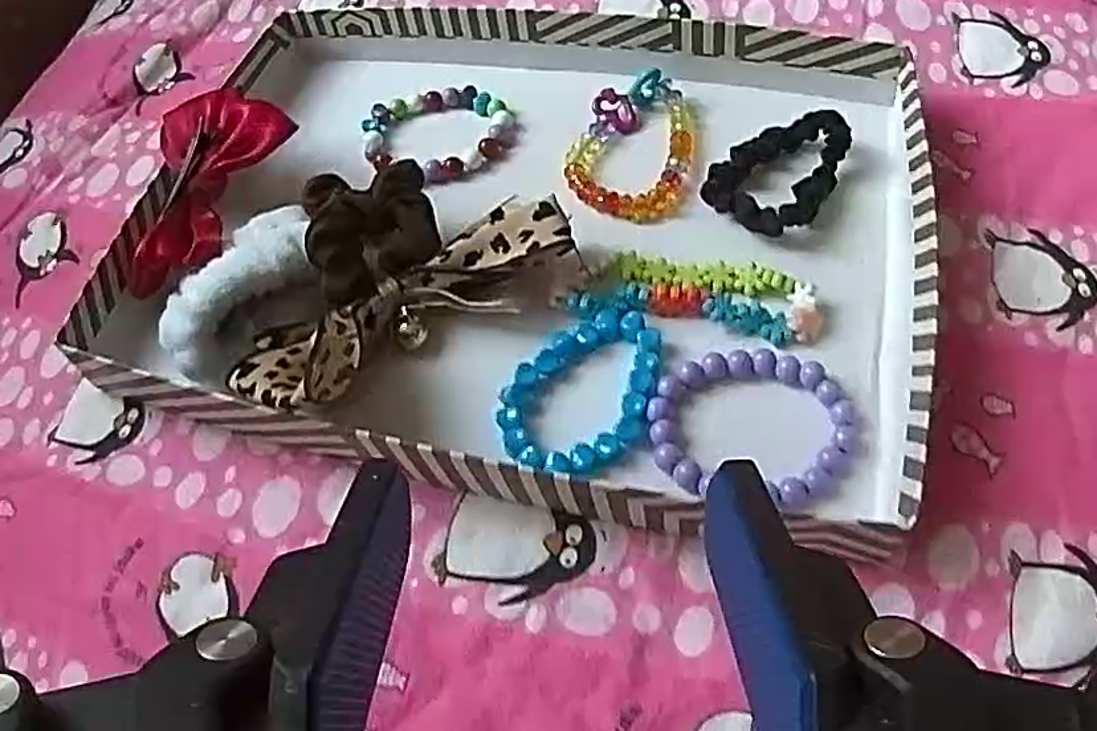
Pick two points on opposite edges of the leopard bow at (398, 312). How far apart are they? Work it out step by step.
Actual size: about 13.1 cm
Edges: (243, 396), (567, 223)
Size in the image = sqrt((567 - 243)^2 + (396 - 223)^2) = 367 px
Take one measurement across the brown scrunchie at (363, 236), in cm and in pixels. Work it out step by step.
Actual size: about 5.3 cm
Edges: (304, 247), (432, 213)
Size in the image = sqrt((432 - 304)^2 + (247 - 213)^2) = 132 px
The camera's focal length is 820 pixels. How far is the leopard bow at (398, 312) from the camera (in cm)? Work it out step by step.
Depth = focal length * actual size / size in the image = 820 * 13.1 / 367 = 29.3 cm
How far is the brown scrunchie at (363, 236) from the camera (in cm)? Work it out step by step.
Depth = focal length * actual size / size in the image = 820 * 5.3 / 132 = 32.9 cm
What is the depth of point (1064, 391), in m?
0.26
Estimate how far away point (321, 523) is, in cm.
27.4
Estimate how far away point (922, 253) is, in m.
0.28
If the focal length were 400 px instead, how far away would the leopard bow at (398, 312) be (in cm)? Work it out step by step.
Depth = focal length * actual size / size in the image = 400 * 13.1 / 367 = 14.3 cm
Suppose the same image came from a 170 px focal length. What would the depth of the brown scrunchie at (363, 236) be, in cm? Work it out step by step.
Depth = focal length * actual size / size in the image = 170 * 5.3 / 132 = 6.8 cm
